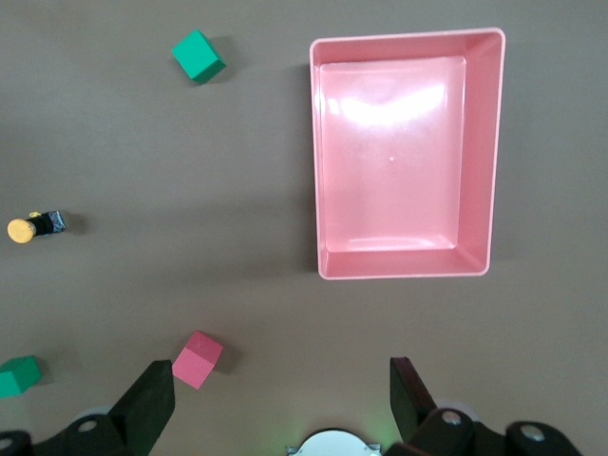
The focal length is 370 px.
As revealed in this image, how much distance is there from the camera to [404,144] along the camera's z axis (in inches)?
22.52

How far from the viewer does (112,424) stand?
0.105 meters

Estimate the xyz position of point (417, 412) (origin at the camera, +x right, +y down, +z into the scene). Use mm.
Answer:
(34, 57, 113)

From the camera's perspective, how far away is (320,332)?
25.94 inches

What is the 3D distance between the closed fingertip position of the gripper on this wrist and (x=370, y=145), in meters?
0.467

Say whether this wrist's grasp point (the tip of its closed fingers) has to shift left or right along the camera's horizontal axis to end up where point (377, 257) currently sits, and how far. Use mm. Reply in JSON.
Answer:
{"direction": "right", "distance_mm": 125}

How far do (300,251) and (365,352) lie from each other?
0.224 m

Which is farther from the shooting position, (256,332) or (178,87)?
(256,332)

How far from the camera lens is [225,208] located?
61.3cm

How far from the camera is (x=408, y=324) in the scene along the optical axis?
64.6cm

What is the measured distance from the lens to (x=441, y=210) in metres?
0.593

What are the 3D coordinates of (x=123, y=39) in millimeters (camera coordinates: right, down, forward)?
(-279, -292, 558)

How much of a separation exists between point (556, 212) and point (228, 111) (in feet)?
1.794

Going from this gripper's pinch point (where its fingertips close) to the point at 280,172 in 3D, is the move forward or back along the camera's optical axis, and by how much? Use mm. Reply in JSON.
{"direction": "forward", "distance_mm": 431}

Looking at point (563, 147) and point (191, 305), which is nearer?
point (563, 147)

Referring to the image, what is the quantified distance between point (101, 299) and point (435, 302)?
599mm

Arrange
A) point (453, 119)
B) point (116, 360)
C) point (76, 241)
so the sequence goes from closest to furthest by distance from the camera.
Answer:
point (453, 119), point (76, 241), point (116, 360)

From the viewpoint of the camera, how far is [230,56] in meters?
0.556

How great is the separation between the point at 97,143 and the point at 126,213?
0.121 m

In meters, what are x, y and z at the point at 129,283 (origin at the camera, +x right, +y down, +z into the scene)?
(-0.317, 0.097, 0.656)

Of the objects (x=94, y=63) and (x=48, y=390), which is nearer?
(x=94, y=63)

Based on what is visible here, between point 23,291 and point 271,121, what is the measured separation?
1.823 feet

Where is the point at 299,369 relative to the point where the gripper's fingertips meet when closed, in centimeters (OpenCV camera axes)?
(-0.1, 19.9, 51.6)

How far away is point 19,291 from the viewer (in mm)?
673

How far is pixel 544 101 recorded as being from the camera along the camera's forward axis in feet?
1.793

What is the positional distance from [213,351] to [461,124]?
1.835 ft

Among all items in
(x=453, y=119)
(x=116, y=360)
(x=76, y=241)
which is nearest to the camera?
(x=453, y=119)
